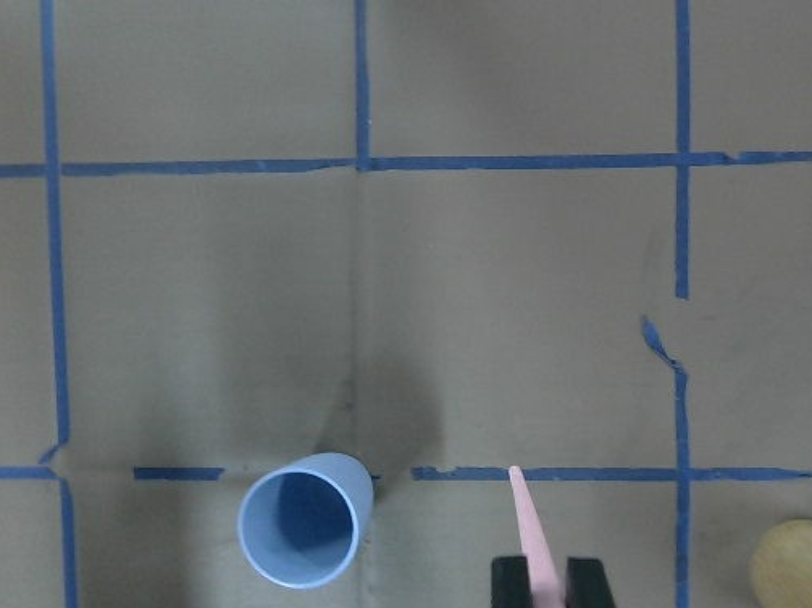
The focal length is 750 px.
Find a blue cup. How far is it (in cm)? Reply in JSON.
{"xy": [302, 521], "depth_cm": 56.3}
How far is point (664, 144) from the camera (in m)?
0.562
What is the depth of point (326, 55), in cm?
57.0
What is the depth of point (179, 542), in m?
0.598
